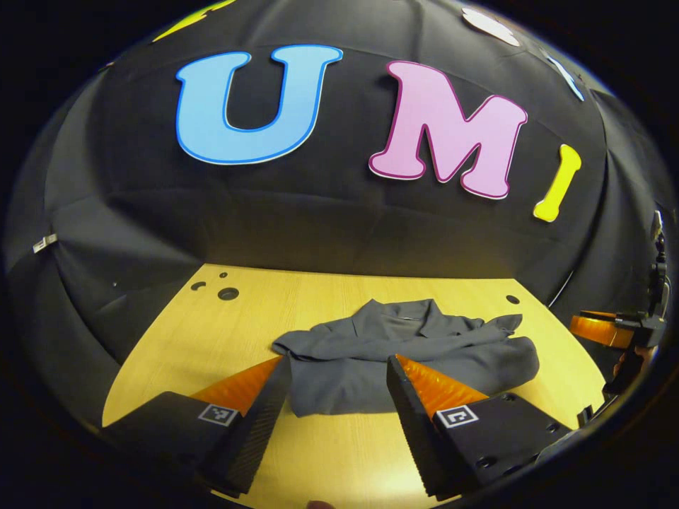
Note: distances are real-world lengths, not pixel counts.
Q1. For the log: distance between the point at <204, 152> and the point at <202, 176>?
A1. about 65 millimetres

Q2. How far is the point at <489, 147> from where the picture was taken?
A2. about 364 millimetres

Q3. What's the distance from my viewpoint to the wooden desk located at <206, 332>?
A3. about 372 millimetres

